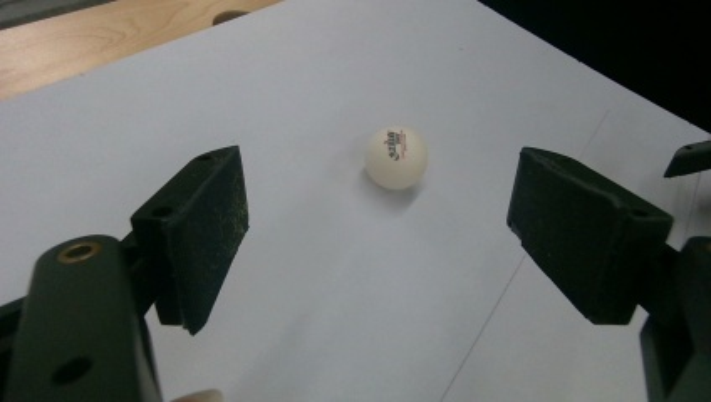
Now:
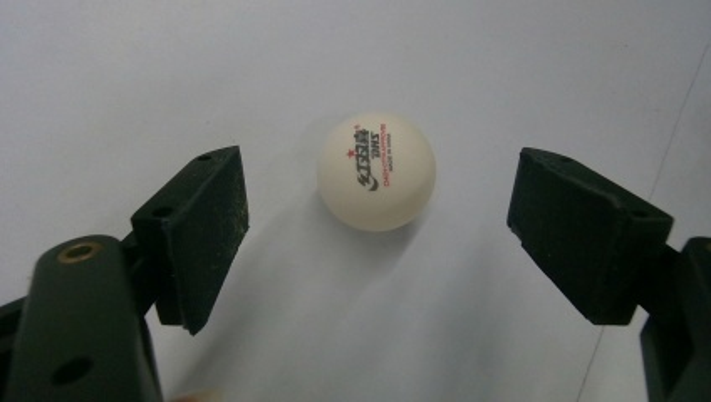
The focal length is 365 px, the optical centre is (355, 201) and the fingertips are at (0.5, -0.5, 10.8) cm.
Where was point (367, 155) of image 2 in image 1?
[394, 143]
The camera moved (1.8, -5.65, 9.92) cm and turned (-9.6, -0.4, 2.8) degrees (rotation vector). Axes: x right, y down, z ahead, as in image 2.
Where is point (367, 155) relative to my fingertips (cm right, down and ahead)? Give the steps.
Match in image 1: (394, 143)
Lens distortion: small
Without the rotation = (394, 143) rotated by (9.6, 0.4, -2.8) degrees = (394, 76)
Shift in y = 76 − 155 = -79 px
Pixels from centre = 76 − 201 = -125 px
Depth = (focal length × move down − pixels from centre × move ahead) / shift = (365 × (-5.65) − (-125) × 9.92) / (-79) = (-2062.25 − (-1240)) / (-79) = -822.25 / (-79) = 10.4 cm
Right of the camera = (x − centre x) × depth / focal length = (367 − 355) × 10.4 / 365 = 0.3 cm
Down from the camera = (y − centre y) × depth / focal length = (155 − 201) × 10.4 / 365 = -1.3 cm
Offset = (right, down, depth) − fingertips = (0.3, -1.3, 10.4) − (0.5, -0.5, 10.8) = (-0.2, -0.8, -0.4) cm
Is that point where the fingertips would close? yes
